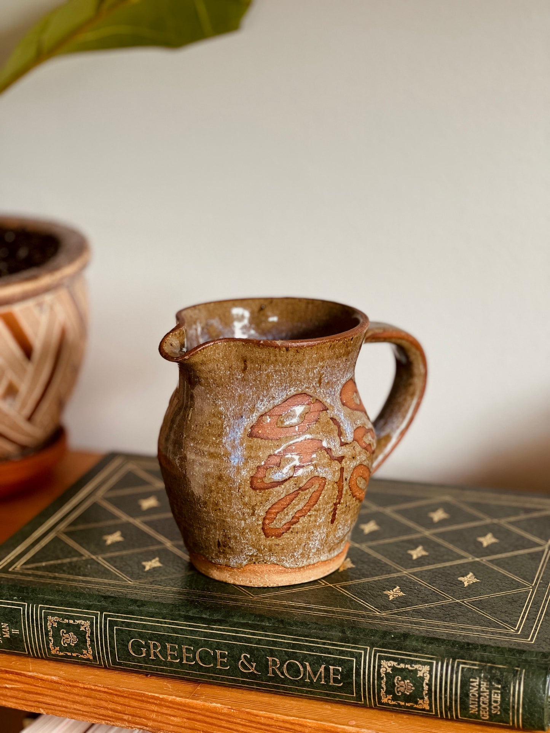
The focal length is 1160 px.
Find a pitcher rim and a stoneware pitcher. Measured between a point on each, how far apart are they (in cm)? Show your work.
Pitcher rim: at (270, 342), depth ≈ 52.2 cm
Stoneware pitcher: at (277, 434), depth ≈ 53.6 cm
Offset in the image plane ≈ 4.2 cm
Depth offset = 53.6 − 52.2 = 1.4 cm
Distance = √(offset in the image plane² + depth offset²) = √(4.2² + 1.4²) = 4.4 cm
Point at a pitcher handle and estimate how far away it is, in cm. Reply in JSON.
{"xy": [399, 388], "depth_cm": 60.8}
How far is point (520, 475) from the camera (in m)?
0.75
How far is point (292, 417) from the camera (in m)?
0.54
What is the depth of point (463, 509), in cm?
65.9
